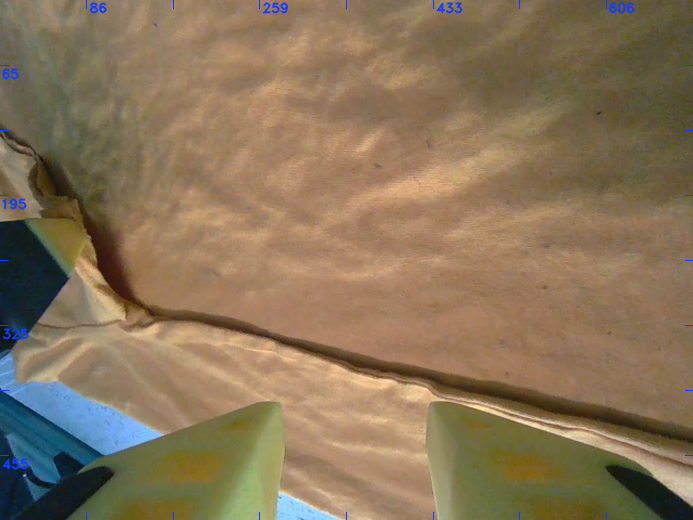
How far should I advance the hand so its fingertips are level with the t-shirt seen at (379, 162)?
Approximately 8.9 cm
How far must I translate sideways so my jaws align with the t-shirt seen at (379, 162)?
Right by 1.0 cm
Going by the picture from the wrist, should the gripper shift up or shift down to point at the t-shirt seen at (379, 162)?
Up
